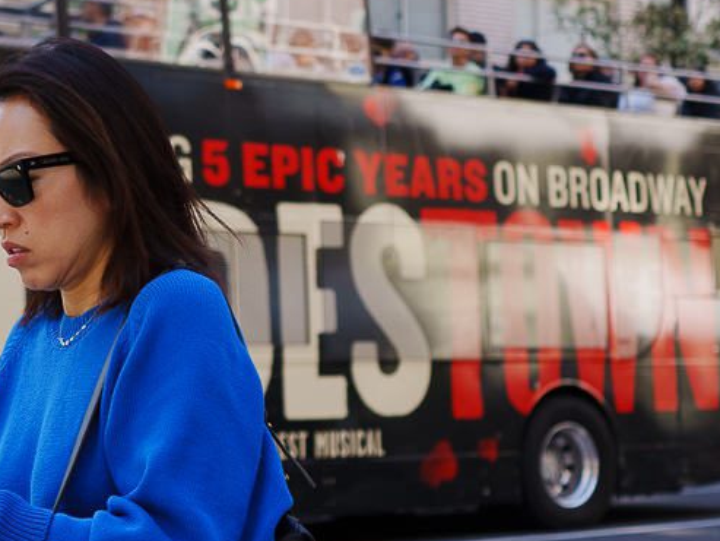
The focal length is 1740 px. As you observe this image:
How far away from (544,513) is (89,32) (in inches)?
226

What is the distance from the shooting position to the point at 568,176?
15.8 metres

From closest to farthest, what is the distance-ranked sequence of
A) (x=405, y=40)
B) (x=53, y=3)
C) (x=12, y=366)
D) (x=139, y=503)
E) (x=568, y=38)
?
(x=139, y=503)
(x=12, y=366)
(x=53, y=3)
(x=405, y=40)
(x=568, y=38)

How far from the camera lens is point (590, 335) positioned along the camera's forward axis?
15845 mm

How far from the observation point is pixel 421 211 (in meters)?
14.7

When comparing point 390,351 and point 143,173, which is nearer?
point 143,173

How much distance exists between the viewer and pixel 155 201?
7.48 ft

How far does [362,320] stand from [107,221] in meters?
11.9

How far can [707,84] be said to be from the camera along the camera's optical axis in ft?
59.4

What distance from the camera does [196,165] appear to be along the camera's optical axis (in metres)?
13.2

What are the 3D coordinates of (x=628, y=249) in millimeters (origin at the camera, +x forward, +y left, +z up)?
(16241, -2419, 177)

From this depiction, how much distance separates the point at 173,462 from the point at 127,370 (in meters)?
0.15

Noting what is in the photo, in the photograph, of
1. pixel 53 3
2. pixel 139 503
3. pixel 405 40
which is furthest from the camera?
pixel 405 40

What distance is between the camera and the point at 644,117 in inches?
653

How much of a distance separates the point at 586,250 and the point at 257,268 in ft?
12.0

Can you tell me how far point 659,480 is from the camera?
16.3 m

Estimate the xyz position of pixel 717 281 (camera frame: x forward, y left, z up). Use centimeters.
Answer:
(1711, -338, -12)

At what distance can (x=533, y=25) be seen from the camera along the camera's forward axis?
30.9m

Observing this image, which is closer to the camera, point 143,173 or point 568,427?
point 143,173

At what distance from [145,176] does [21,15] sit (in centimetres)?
1091

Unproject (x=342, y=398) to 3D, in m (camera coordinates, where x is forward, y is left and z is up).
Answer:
(13.94, 0.14, -1.02)

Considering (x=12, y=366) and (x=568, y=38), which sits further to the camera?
(x=568, y=38)

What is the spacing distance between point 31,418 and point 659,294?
48.0ft
